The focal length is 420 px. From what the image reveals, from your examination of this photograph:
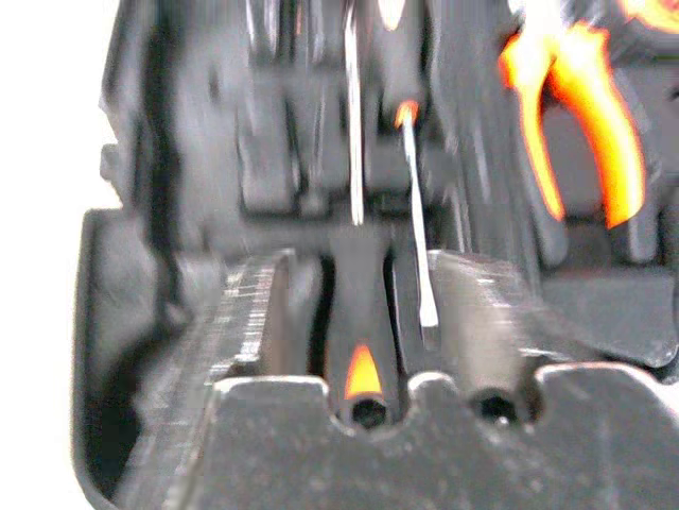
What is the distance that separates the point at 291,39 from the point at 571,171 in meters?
0.126

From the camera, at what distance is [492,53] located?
0.555ft

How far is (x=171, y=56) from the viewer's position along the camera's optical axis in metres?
0.172

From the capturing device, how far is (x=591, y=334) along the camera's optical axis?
0.136 metres

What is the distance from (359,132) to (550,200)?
0.074 meters

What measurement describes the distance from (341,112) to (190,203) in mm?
67

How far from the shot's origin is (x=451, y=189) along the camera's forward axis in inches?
5.92

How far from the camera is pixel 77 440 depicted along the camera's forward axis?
0.115m

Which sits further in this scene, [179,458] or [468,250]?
[468,250]

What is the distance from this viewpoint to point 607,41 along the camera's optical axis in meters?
0.172

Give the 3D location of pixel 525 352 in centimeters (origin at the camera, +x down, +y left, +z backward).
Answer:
(1.2, -2.4, -5.3)

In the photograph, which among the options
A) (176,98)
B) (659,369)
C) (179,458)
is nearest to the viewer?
(179,458)

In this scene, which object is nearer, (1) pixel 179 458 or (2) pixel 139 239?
(1) pixel 179 458

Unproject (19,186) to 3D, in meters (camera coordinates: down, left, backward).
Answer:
(-0.027, 0.127, -0.167)

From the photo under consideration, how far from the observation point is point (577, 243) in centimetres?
15.4

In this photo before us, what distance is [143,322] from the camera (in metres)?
0.133

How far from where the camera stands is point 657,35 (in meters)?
0.169

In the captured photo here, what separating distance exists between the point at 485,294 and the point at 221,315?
1.61 inches

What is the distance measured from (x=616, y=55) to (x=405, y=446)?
0.650ft

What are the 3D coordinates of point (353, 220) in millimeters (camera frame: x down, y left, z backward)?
(-12, -7, -151)

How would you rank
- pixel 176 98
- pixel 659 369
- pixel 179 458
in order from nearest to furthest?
pixel 179 458 < pixel 659 369 < pixel 176 98

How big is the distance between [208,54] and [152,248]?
3.51 inches

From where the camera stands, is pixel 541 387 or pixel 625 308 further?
pixel 625 308
